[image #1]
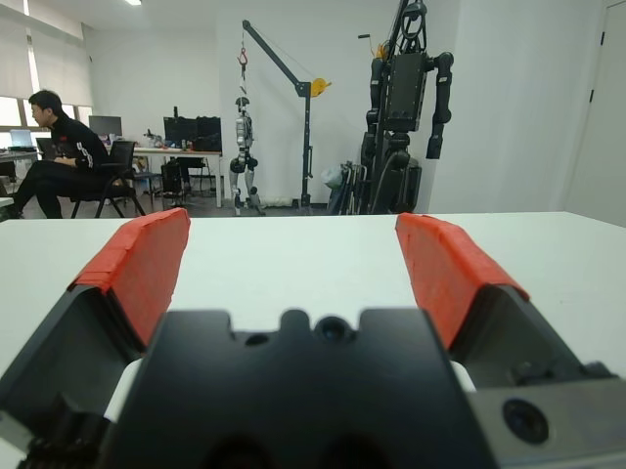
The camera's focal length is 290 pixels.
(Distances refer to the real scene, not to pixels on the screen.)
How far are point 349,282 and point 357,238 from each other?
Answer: 19 centimetres.
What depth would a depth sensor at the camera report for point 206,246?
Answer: 49 centimetres.
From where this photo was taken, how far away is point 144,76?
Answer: 388 centimetres.
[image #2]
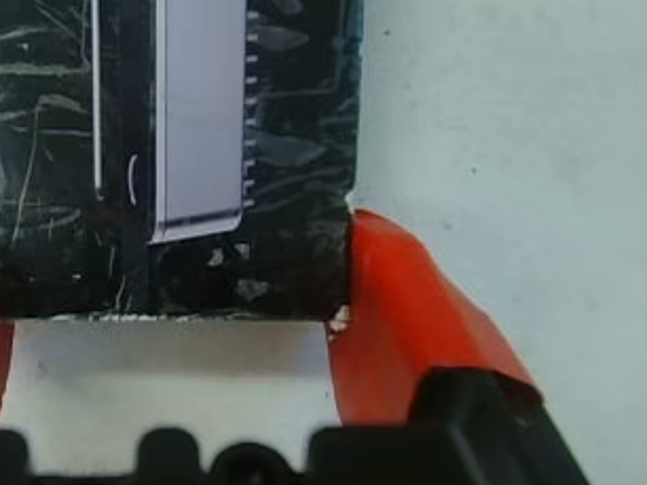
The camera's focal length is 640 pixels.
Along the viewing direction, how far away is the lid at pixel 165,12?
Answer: 10 centimetres.
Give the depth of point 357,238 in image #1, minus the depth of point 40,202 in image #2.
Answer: 46 centimetres.
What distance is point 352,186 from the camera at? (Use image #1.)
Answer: 362 centimetres.
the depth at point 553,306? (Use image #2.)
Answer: 14 centimetres.
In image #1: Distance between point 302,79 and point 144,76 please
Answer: 219 centimetres.
